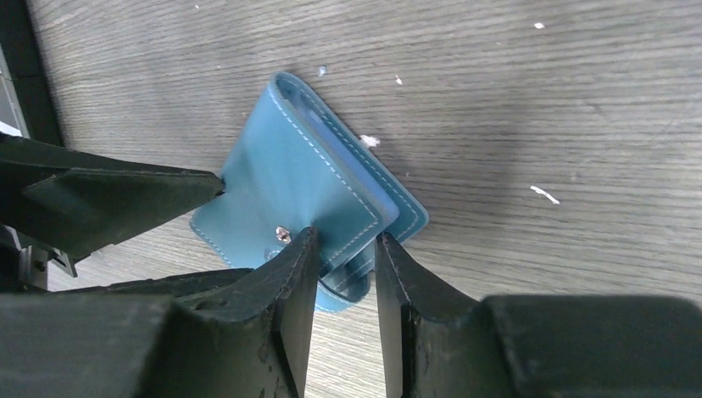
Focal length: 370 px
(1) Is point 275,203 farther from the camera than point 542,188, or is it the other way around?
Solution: point 275,203
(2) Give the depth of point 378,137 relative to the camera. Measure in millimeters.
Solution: 140 millimetres
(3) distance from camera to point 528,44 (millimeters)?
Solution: 105 millimetres
